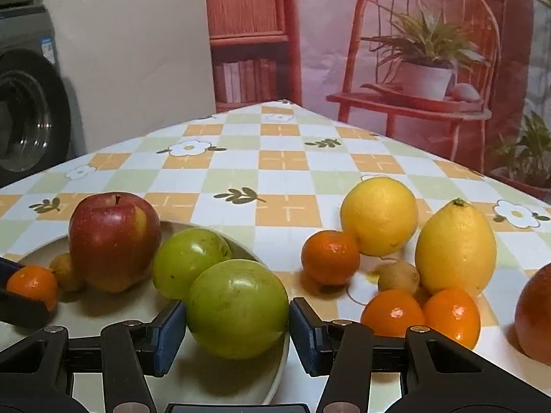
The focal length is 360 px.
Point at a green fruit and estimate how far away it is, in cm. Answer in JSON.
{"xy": [236, 304], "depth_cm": 12.9}
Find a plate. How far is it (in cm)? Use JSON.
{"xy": [199, 377], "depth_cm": 16.8}
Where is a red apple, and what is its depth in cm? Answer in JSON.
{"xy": [114, 230], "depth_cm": 19.2}
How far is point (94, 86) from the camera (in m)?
1.138
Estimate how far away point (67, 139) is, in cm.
111.4
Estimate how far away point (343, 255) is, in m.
0.211
